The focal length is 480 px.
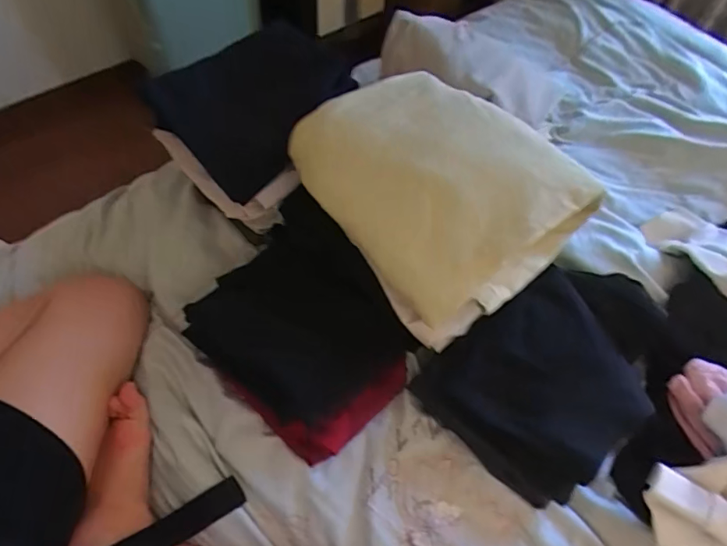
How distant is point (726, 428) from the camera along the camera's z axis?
1.668ft

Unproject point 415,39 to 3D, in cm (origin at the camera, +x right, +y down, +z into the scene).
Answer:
(7.9, -35.5, 73.0)

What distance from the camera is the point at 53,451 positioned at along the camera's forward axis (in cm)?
46.9

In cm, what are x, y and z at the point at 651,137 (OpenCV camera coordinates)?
(46.5, -21.8, 77.5)

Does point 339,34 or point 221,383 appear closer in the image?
point 221,383

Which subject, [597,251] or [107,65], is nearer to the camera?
[597,251]

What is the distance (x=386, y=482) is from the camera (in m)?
0.51

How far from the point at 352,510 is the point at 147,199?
52.4 cm

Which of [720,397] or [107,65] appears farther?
[107,65]

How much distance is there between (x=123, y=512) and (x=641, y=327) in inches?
24.07

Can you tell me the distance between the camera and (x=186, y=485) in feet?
1.65

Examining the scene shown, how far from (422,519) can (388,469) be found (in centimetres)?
5.8

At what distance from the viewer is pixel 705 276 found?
2.077 ft

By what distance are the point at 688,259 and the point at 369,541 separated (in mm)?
564

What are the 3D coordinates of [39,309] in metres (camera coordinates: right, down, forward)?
(-0.403, 0.045, 0.596)

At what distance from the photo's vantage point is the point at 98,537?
1.595 ft

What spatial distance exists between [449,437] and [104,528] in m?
0.37

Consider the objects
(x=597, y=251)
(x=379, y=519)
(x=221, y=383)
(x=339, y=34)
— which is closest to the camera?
(x=379, y=519)

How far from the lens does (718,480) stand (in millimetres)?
472

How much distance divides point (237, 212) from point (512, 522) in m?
0.48

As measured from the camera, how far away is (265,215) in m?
0.61

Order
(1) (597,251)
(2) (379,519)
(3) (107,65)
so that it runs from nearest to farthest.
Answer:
(2) (379,519) → (1) (597,251) → (3) (107,65)

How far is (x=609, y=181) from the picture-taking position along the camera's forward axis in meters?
0.74
